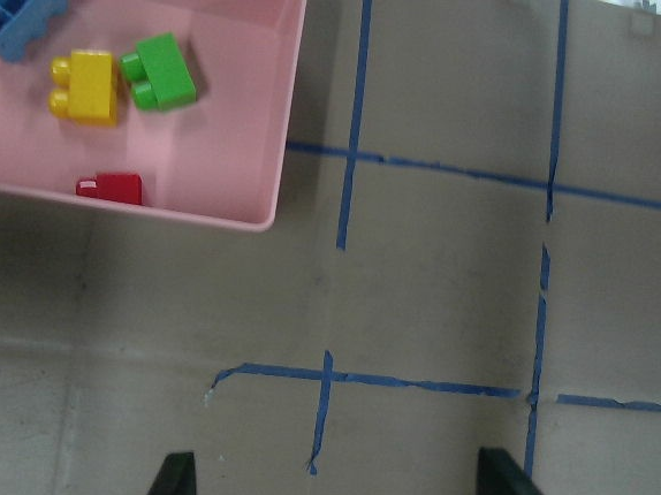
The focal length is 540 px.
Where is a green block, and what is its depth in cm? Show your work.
Pixel: (156, 69)
Edge pixels: (132, 85), (184, 64)
Size in the image = √((184 - 132)² + (85 - 64)²) = 56 px
Actual size ≈ 5.5 cm
Distance from the camera = focal length · actual size / size in the image = 540 · 5.5 / 56 = 53.0 cm
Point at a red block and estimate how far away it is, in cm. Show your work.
Pixel: (114, 187)
Edge pixels: (76, 188), (141, 188)
Size in the image = 141 - 76 = 65 px
Actual size ≈ 6.2 cm
Distance from the camera = focal length · actual size / size in the image = 540 · 6.2 / 65 = 51.5 cm
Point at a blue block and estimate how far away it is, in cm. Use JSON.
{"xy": [1, 23], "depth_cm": 48.5}
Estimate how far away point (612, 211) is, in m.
0.619
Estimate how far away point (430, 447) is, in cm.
57.2
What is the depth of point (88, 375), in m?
0.520
